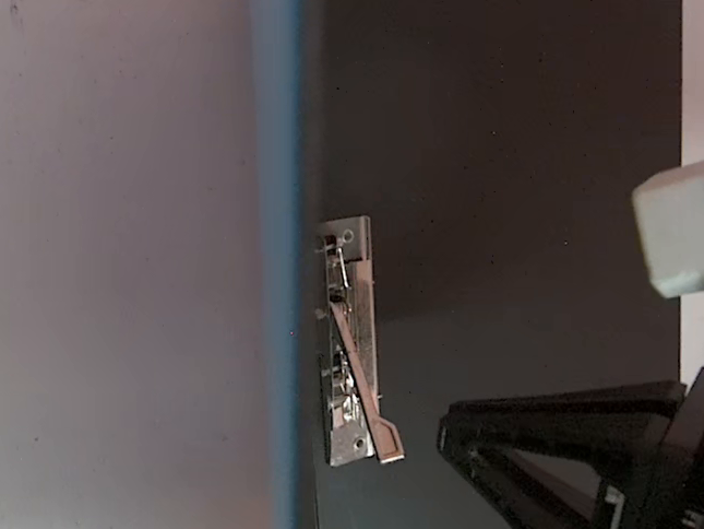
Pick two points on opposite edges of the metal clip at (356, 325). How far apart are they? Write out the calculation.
True size ~ 9.9 cm
Opposite edges: (350, 216), (365, 456)
Size in the image = sqrt((365 - 350)**2 + (456 - 216)**2) = 240 px
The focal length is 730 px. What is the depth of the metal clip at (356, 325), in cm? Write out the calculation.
Depth = focal length * true size / size in the image = 730 * 9.9 / 240 = 30.1 cm
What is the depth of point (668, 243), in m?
0.20
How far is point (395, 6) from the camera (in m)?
0.30
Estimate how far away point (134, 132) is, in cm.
26.8
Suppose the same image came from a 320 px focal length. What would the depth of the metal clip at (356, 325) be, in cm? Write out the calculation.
Depth = focal length * true size / size in the image = 320 * 9.9 / 240 = 13.2 cm
